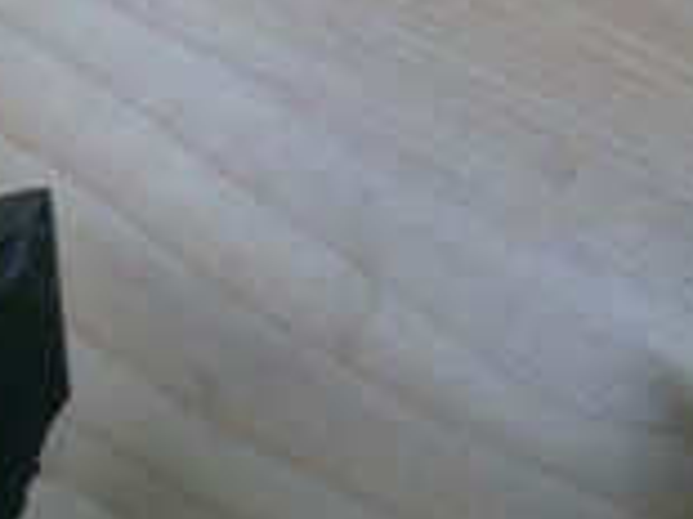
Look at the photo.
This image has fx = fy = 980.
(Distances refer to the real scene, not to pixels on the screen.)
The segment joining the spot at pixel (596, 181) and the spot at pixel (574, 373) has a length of 27 millimeters.
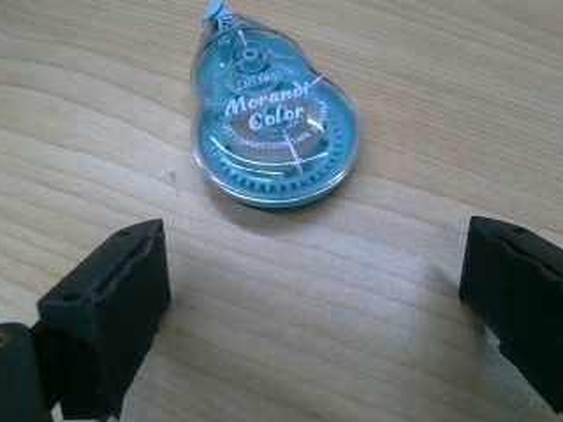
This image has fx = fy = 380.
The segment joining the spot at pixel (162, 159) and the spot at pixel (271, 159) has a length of 39 millimeters.
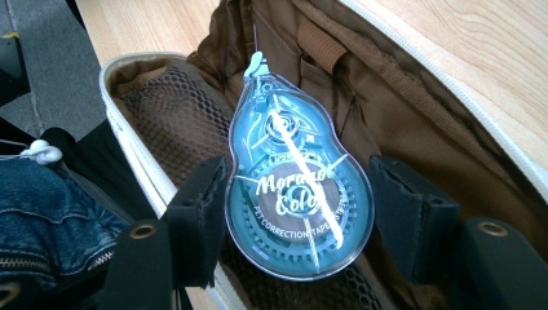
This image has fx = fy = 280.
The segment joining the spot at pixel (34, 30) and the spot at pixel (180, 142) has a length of 1484 millimeters.
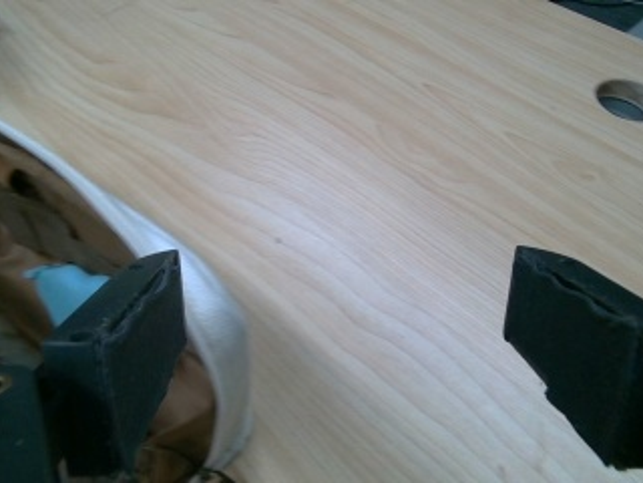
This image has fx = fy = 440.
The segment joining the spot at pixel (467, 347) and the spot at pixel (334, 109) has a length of 196 millimeters.
